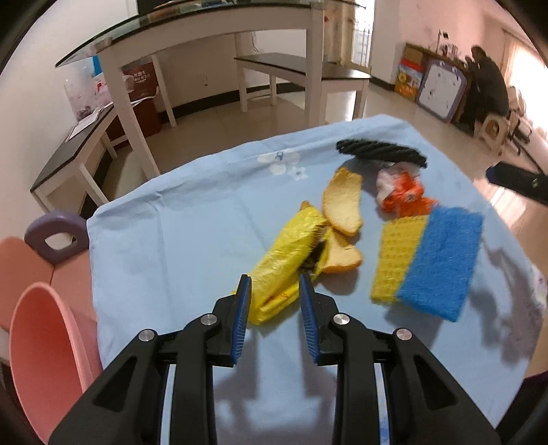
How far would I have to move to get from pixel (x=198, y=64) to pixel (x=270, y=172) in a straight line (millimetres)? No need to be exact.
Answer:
About 1630 millimetres, straight-line.
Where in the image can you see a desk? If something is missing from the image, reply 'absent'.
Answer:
(x=171, y=240)
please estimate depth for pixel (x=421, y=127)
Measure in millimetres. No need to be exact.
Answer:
I'd say 1420 millimetres.
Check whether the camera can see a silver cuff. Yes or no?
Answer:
no
